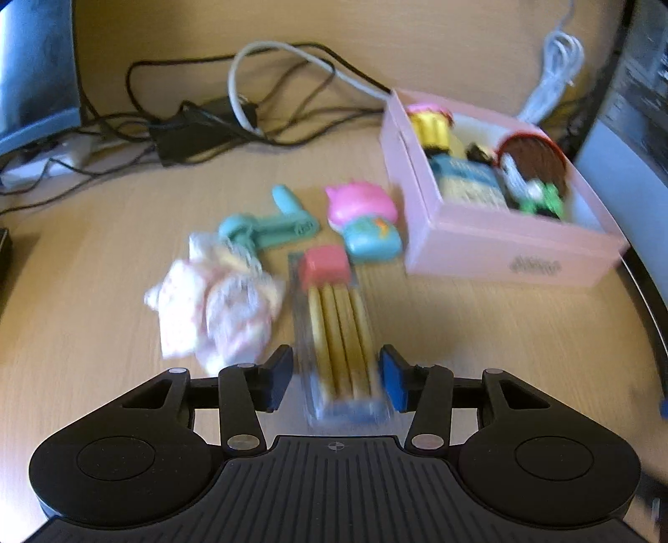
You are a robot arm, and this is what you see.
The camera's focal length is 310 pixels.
* **camera depth of the blue carton at (x=469, y=183):** 218 mm
* **the crumpled white cloth at (x=213, y=304) depth value:** 148 mm
* **the spot at (x=598, y=328) range from camera:** 206 mm
* **3D distance between the spot at (x=315, y=136) and the crumpled white cloth at (x=213, y=304):** 241 mm
* **the tabletop at (x=125, y=233) range from camera:** 216 mm
* **lens-to-yellow cupcake toy at (x=432, y=123) distance:** 247 mm
